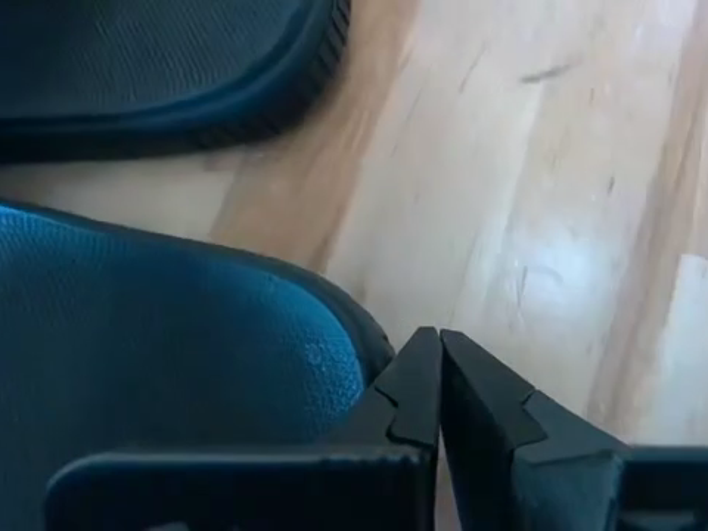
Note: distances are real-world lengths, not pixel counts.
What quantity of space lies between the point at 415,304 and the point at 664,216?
2.89 inches

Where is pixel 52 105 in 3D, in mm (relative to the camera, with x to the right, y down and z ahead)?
(-95, -51, 161)

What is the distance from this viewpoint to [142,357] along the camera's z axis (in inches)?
5.41

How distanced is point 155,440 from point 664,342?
135 millimetres

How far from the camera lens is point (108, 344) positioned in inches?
5.54

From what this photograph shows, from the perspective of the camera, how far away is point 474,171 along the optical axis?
0.140 meters

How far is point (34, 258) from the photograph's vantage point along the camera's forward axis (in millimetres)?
151

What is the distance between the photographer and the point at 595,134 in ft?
0.441

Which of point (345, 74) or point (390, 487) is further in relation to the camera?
point (345, 74)

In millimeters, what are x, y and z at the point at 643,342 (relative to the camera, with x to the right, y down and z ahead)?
(75, 20, 117)

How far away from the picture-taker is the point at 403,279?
0.445 ft

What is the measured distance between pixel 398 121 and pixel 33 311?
12.3 cm

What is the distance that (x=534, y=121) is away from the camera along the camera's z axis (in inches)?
5.50

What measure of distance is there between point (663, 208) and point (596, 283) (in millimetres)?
29

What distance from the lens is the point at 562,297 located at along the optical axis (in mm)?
124

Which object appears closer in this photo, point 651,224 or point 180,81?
point 651,224

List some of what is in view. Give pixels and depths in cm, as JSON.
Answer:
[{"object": "black slide", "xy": [120, 368], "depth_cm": 13.8}]

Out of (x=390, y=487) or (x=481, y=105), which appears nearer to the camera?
(x=390, y=487)
